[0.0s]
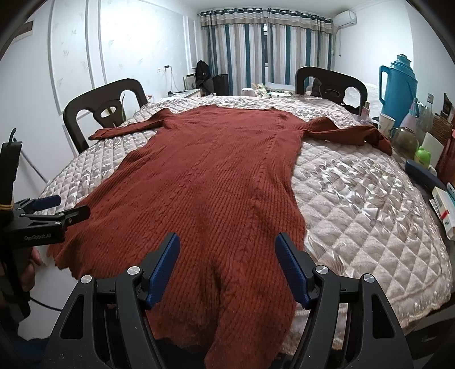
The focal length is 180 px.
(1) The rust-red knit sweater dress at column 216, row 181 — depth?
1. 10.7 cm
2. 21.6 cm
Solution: 2. 21.6 cm
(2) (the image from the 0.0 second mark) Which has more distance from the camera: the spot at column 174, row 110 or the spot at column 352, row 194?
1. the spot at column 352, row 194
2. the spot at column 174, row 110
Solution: 2. the spot at column 174, row 110
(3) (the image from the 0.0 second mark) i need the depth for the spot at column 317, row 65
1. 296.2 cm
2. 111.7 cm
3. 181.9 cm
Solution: 1. 296.2 cm
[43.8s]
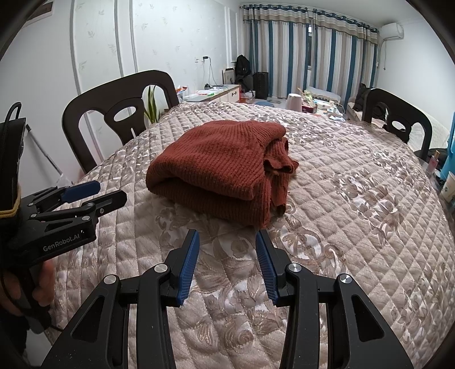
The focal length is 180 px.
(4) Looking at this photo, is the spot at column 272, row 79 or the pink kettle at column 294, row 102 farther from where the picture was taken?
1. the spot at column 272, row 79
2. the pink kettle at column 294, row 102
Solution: 1. the spot at column 272, row 79
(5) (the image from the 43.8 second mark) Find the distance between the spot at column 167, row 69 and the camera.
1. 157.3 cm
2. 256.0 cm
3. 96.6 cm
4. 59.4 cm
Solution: 1. 157.3 cm
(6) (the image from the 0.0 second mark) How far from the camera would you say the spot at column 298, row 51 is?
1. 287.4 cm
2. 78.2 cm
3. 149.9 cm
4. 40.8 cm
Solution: 1. 287.4 cm
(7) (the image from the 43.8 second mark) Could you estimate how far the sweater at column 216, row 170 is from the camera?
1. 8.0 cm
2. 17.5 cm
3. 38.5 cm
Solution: 2. 17.5 cm
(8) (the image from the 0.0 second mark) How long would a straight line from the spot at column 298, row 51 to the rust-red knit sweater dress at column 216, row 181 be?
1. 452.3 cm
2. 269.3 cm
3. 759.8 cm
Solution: 1. 452.3 cm
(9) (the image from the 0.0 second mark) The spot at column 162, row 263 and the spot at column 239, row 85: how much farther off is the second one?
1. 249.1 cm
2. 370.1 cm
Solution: 2. 370.1 cm
